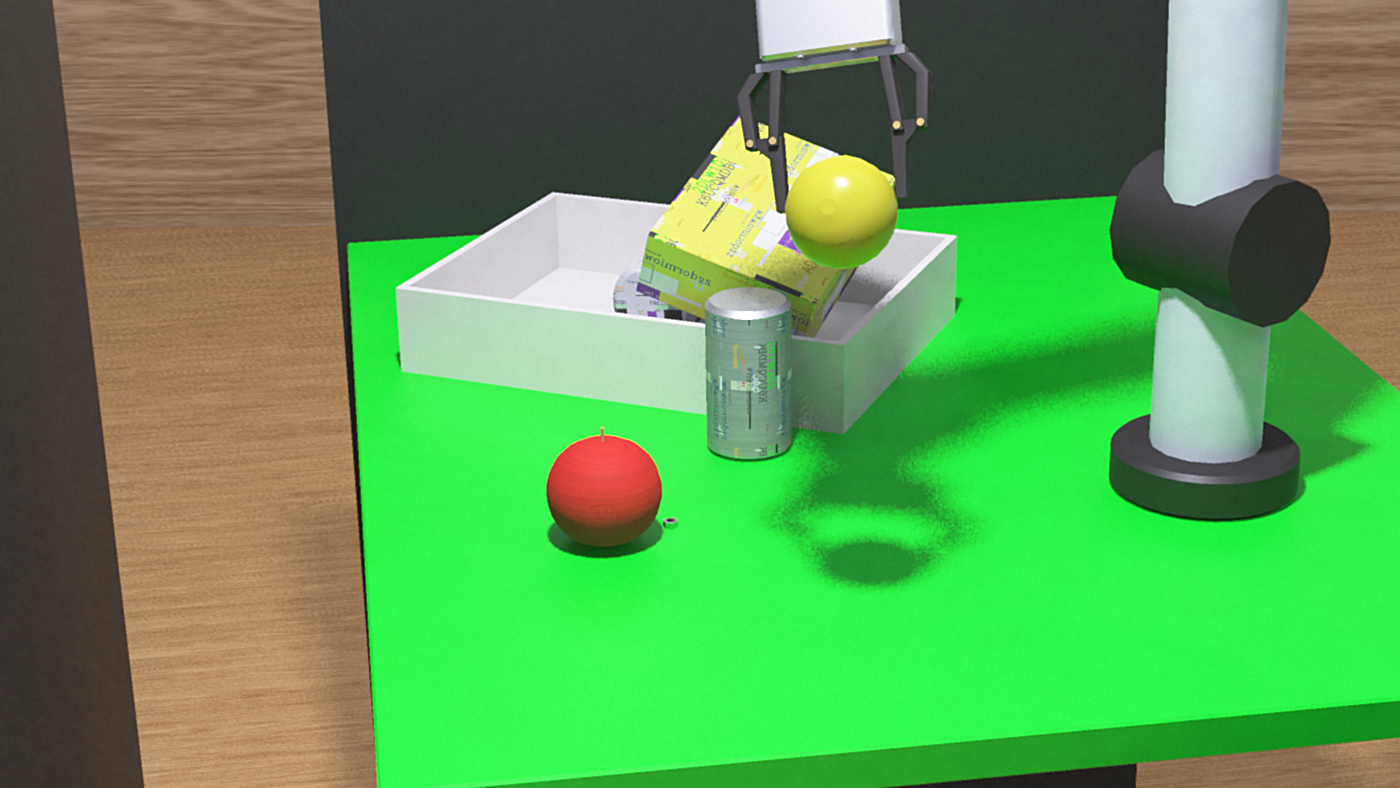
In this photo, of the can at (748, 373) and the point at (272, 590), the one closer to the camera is the can at (748, 373).
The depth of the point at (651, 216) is 7.2 ft.
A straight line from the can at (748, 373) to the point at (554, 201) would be 1.7 ft long.
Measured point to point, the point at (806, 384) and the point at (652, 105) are 1.9 ft apart.
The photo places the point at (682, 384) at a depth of 6.2 ft.
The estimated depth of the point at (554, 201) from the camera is 7.3 ft.
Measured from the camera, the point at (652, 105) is 7.7 ft away.
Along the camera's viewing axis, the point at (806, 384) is 6.1 ft out.
